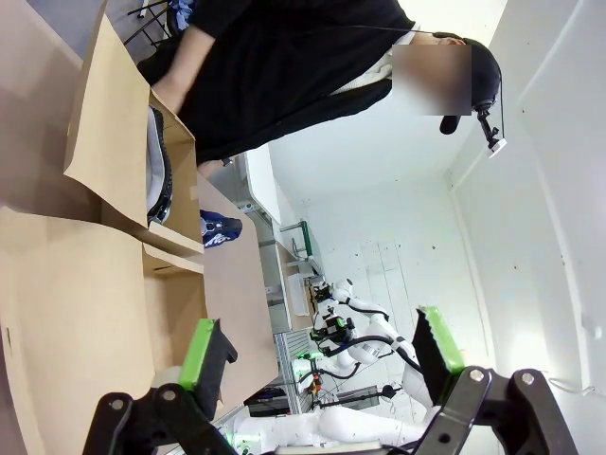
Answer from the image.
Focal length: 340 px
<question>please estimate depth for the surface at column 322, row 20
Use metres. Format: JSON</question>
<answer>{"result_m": 0.640}</answer>
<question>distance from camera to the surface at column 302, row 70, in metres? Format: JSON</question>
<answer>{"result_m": 0.701}</answer>
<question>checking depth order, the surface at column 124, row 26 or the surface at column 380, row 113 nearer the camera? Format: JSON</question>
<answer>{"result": "surface at column 124, row 26"}</answer>
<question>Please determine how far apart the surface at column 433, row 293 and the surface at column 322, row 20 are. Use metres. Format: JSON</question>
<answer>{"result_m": 3.310}</answer>
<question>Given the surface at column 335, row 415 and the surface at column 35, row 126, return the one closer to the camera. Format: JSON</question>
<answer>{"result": "surface at column 35, row 126"}</answer>
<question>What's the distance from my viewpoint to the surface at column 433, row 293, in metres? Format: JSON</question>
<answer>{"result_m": 3.454}</answer>
